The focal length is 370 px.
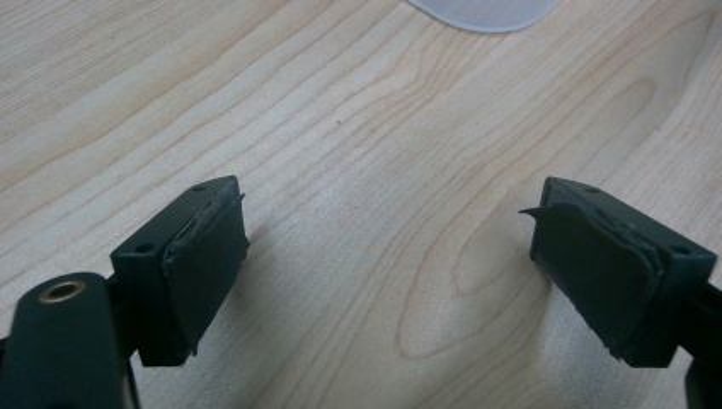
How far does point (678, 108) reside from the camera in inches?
4.84

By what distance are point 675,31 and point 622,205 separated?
0.112 m

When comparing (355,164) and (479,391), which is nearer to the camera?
(479,391)

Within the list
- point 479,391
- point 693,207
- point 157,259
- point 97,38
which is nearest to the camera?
point 157,259

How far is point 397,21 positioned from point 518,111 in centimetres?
5.7

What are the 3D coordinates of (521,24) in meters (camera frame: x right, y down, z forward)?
(0.060, -0.067, 0.138)

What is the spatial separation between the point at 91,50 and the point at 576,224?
163mm

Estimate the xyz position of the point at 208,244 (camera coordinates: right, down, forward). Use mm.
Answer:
(-30, 8, 73)

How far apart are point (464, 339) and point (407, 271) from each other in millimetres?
22

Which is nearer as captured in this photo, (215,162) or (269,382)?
(269,382)

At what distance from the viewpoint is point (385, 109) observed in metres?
0.121

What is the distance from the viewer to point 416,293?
0.317 feet

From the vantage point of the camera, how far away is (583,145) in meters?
0.116

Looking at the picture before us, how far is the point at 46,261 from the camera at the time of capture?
100mm

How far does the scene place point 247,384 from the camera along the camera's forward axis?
3.46 inches

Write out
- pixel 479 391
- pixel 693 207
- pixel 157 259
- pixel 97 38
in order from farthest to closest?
pixel 97 38, pixel 693 207, pixel 479 391, pixel 157 259

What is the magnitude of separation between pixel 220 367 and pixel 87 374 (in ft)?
0.154

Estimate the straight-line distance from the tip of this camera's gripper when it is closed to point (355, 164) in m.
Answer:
0.018

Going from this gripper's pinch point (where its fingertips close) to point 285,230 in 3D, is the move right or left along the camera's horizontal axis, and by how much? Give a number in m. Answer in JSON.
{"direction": "left", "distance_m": 0.031}

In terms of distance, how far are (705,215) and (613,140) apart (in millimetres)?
32

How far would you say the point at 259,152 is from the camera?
0.375 feet

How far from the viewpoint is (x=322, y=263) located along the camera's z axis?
0.327ft

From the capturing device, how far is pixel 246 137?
11.7 cm

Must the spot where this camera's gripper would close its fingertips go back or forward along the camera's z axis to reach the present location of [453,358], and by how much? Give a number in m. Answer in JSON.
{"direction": "back", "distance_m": 0.021}

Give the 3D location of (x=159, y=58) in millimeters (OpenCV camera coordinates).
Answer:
(-72, -52, 130)

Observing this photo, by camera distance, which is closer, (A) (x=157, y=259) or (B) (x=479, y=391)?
(A) (x=157, y=259)

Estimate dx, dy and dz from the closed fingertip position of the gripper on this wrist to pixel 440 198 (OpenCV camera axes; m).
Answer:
(0.013, -0.004, -0.004)
